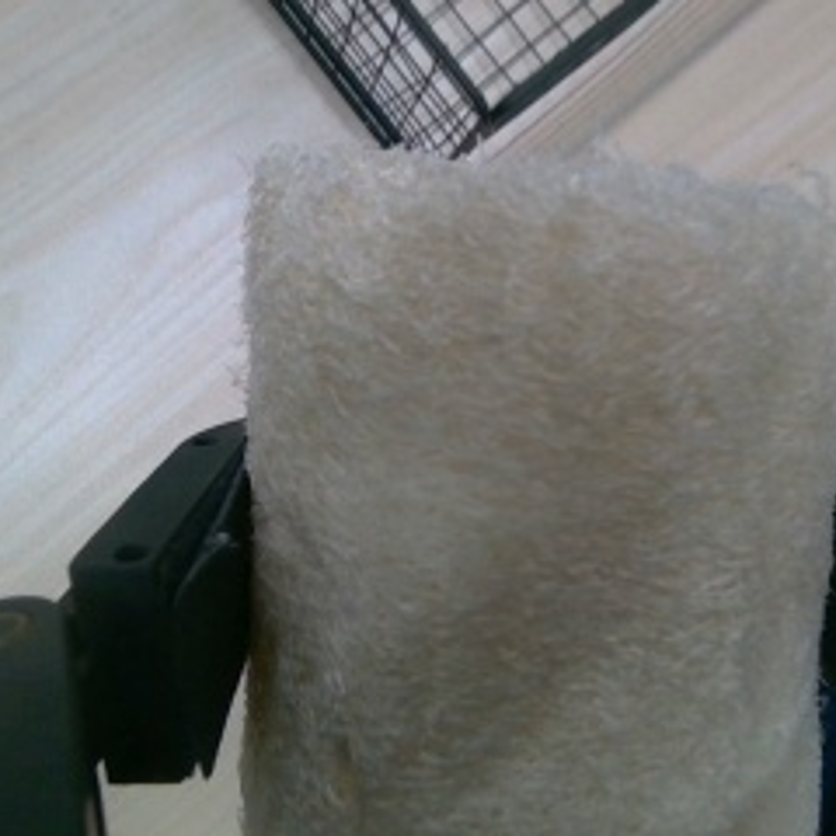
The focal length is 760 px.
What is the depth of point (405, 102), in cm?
24.4
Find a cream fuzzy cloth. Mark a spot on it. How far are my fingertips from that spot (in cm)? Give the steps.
Where the fingertips would meet: at (510, 468), depth ≈ 11.4 cm
Cream fuzzy cloth: at (555, 332), depth ≈ 6.3 cm
Forward = object depth - fingertip depth = 6.3 - 11.4 = -5.1 cm
Right of the fingertips ≈ -0.1 cm
Down from the fingertips ≈ -1.5 cm
Distance = sqrt(forward^2 + right^2 + down^2) = sqrt((-5.1)^2 + (-0.1)^2 + (-1.5)^2) = 5.3 cm
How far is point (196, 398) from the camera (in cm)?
23.7
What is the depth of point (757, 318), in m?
0.06
